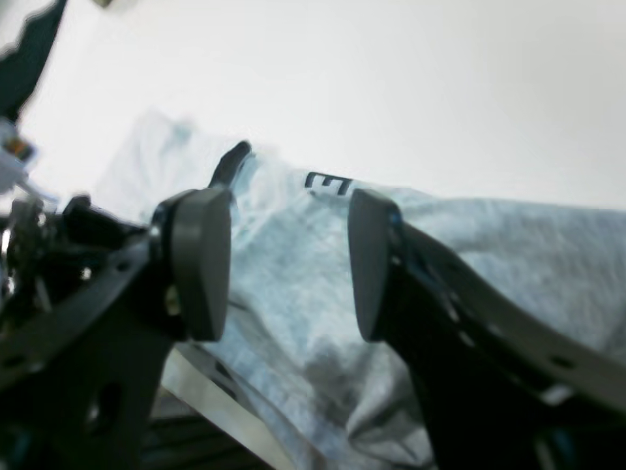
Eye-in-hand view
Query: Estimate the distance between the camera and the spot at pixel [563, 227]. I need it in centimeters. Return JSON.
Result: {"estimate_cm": 18.0}
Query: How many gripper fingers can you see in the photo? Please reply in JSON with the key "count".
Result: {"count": 2}
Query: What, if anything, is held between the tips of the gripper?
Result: Nothing is held; the gripper is open.
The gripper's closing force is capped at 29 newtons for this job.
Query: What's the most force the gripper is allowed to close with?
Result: 29 newtons
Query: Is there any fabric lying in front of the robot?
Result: Yes, there is.
